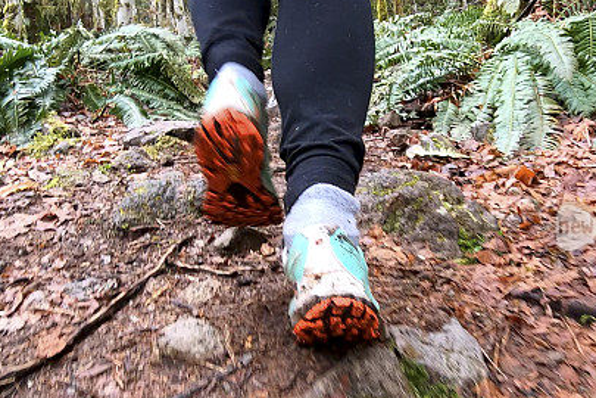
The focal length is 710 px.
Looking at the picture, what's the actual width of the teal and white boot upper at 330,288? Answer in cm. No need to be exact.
I'd put it at 10 cm.
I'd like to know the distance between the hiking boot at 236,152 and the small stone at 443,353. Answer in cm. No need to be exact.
It's about 35 cm.
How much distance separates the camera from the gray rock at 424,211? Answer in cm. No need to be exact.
Somewhere near 127 cm.
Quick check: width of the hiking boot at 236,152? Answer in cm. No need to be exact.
Around 9 cm across.
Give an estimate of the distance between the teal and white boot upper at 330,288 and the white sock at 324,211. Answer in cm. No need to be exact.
Looks like 11 cm.
